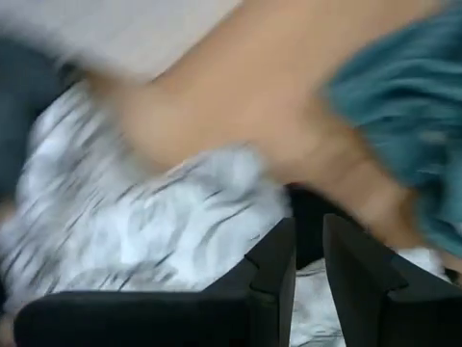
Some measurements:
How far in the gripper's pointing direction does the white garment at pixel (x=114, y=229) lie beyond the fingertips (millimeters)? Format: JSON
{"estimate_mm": 70}
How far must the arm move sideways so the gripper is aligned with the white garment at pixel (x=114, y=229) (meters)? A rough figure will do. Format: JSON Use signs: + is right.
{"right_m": -0.11}
